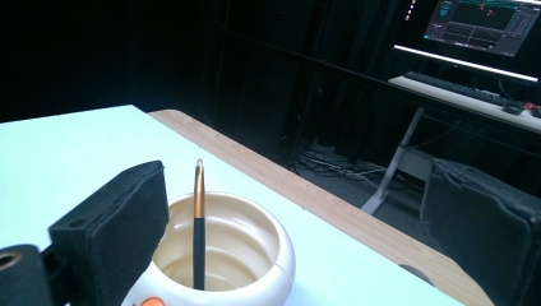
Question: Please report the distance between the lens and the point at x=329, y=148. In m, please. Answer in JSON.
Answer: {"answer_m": 2.25}

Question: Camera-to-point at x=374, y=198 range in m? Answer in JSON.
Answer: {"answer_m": 1.69}

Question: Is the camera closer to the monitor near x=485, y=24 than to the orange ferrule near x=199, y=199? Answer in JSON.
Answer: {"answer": false}

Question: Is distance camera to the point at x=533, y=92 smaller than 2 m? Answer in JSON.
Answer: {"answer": true}

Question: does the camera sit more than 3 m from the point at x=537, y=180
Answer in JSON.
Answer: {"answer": false}

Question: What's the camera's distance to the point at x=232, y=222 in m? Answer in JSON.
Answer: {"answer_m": 0.21}

